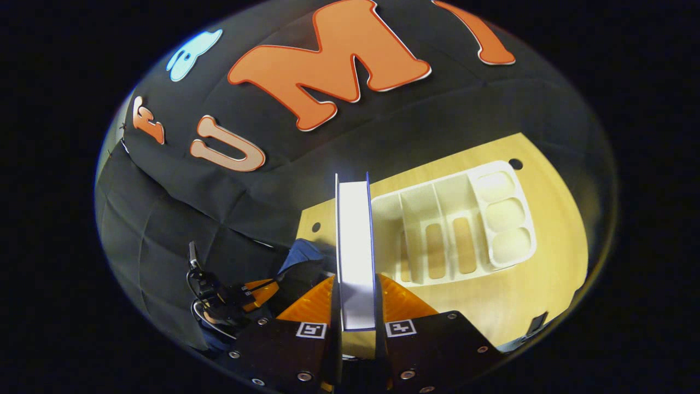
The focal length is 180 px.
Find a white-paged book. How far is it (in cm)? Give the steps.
Location: (353, 248)
Endpoints: (336, 253), (373, 251)
Span in the image = √((373 − 336)² + (253 − 251)²) = 37 px
True span ≈ 3.0 cm
Depth = focal length × true span ÷ span in the image = 180 × 3.0 ÷ 37 = 14.6 cm
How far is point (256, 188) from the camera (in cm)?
68.9
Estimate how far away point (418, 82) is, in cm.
27.9
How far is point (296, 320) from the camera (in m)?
0.073
